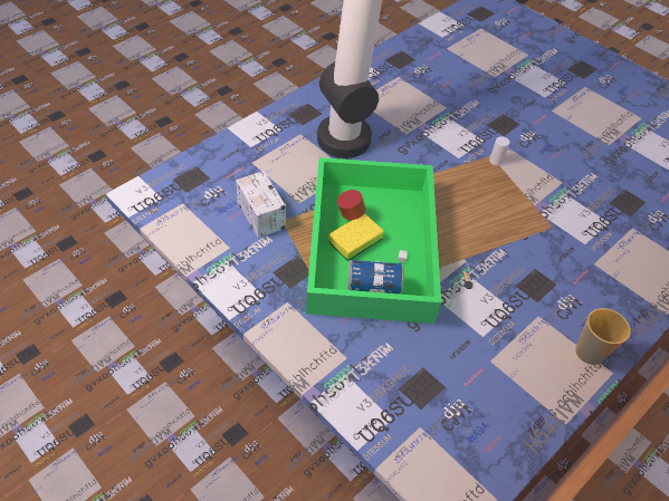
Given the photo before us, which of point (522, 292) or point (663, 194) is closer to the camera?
point (522, 292)

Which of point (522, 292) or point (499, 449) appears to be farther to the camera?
point (522, 292)

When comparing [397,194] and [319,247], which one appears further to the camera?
[397,194]

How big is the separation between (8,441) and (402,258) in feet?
4.277

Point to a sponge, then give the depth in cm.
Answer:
(355,237), 145.6 cm

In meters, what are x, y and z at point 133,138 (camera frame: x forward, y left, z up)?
(2.745, 0.828, 0.460)

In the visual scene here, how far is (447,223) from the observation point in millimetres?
1541

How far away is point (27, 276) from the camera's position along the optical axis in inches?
89.92

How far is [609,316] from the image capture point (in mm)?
1305

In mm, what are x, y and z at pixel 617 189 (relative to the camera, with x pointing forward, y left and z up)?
(1645, -676, 147)

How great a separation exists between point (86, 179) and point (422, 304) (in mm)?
1748

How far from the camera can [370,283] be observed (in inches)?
52.82

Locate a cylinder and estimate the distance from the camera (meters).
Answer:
(351,204), 1.466 meters

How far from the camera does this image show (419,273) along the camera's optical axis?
1442mm

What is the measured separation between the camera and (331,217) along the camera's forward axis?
1528 mm

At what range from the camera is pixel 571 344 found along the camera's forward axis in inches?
53.53

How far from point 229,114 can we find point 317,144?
1.301 metres

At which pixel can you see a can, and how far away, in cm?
(375,277), 134.1 cm

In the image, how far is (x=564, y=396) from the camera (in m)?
1.285

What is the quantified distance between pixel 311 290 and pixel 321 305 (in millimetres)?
46
